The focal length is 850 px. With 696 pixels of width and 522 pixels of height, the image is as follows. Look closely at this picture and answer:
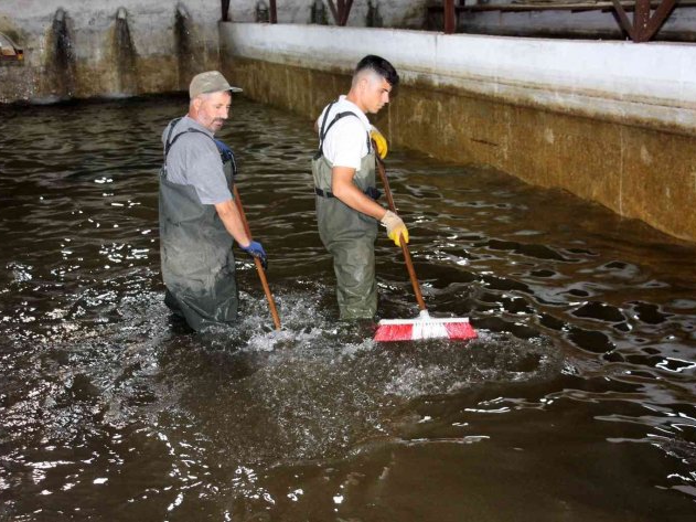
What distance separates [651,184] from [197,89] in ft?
15.4

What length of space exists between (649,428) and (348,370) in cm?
182

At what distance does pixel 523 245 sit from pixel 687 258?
1454 millimetres

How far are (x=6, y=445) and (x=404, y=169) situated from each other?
7539 mm

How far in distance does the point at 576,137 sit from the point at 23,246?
585cm

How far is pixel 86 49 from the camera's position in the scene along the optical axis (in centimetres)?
1911

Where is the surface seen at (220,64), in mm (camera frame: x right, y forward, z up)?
(-3031, 20026, 4651)

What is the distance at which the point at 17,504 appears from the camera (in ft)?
13.3

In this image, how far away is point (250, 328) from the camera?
19.9ft

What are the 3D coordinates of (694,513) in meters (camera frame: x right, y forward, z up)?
(1.59, 3.90, -1.16)

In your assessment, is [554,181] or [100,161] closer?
[554,181]

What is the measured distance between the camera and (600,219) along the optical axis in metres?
8.46

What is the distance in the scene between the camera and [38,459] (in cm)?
451

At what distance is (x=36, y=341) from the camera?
6.11 m

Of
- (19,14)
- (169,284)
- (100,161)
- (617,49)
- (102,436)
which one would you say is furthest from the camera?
(19,14)

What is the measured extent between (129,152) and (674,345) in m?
9.73

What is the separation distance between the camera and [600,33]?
15.9 m

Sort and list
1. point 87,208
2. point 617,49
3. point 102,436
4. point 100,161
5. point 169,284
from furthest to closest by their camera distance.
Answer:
1. point 100,161
2. point 87,208
3. point 617,49
4. point 169,284
5. point 102,436

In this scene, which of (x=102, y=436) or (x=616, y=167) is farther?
(x=616, y=167)

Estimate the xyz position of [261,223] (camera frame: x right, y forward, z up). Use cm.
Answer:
(-93, 915, 41)

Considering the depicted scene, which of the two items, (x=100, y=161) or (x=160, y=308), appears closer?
(x=160, y=308)

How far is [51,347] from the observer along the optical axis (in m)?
6.00

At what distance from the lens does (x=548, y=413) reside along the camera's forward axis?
191 inches
